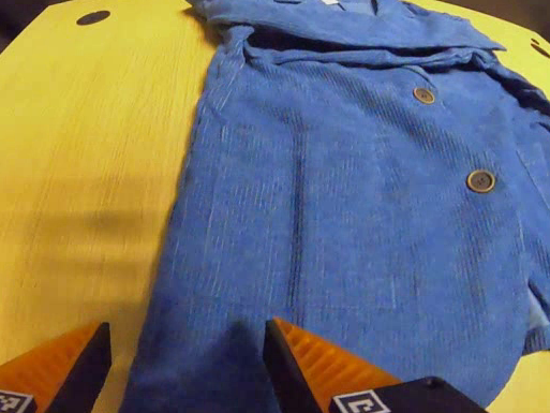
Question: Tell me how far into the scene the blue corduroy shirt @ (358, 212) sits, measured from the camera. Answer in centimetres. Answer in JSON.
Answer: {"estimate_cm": 23.1}

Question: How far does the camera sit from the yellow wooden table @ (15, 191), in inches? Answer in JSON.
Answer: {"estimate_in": 8.6}

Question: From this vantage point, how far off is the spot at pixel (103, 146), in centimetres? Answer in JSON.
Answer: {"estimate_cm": 25.1}

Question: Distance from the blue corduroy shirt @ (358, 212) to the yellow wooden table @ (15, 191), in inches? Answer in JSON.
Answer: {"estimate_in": 10.5}

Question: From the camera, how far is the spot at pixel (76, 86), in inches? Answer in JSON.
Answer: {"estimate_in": 11.8}

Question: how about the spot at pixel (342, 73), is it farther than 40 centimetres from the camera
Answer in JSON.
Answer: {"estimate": false}

